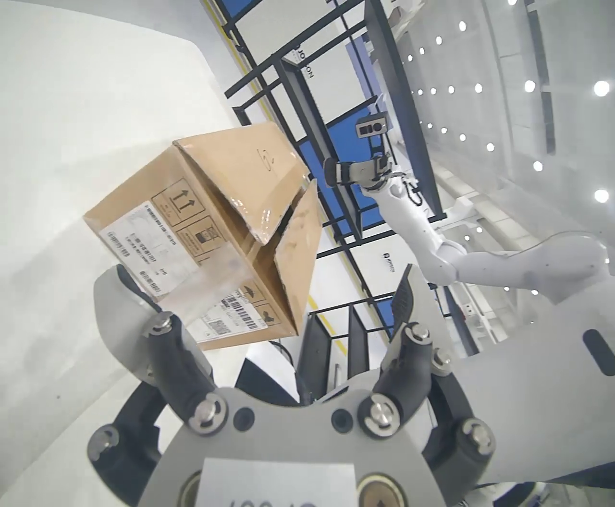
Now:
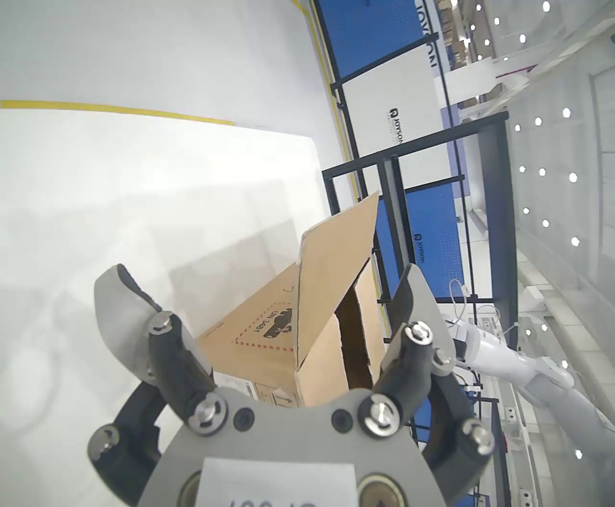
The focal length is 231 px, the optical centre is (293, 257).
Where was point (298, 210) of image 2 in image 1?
[199, 112]
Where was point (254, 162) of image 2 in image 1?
[128, 53]
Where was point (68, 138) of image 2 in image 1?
out of view
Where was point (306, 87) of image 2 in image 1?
[201, 35]
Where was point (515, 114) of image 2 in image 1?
[417, 37]
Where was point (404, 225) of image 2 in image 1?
[328, 143]
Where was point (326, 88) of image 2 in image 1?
[225, 35]
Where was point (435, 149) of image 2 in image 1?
[348, 80]
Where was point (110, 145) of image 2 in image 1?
out of view
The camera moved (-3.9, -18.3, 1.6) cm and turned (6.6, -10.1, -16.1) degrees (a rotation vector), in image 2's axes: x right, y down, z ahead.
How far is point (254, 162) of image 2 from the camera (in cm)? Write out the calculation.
Same point in image 1: (128, 53)
Lens distortion: too large to triangulate
Depth ≈ 42.1 cm
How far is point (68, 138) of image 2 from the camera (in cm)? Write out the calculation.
Same point in image 1: out of view, so can't triangulate
Depth ≈ 19.8 cm
